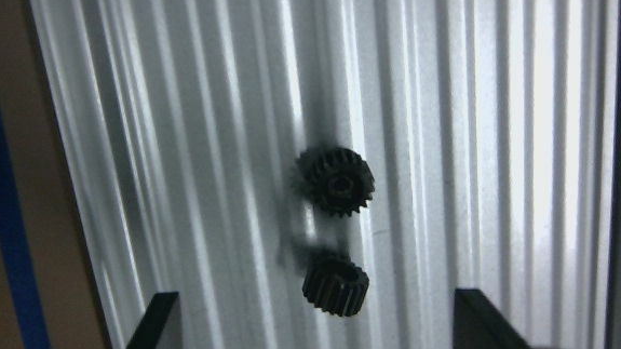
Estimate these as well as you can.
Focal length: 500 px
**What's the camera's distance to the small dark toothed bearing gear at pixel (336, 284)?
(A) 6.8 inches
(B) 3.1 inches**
A

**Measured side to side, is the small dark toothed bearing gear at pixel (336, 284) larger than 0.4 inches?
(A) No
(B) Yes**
B

